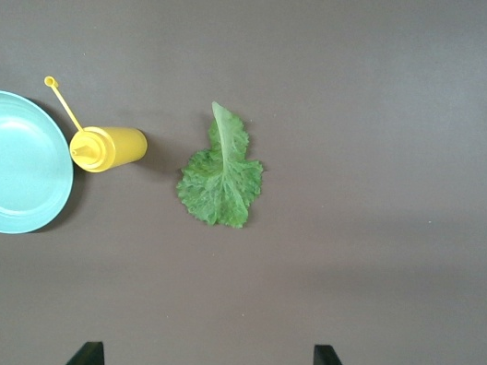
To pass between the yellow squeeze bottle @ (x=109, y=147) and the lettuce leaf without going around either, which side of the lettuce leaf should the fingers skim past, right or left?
left
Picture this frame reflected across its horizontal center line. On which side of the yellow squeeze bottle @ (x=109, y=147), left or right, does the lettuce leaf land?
right
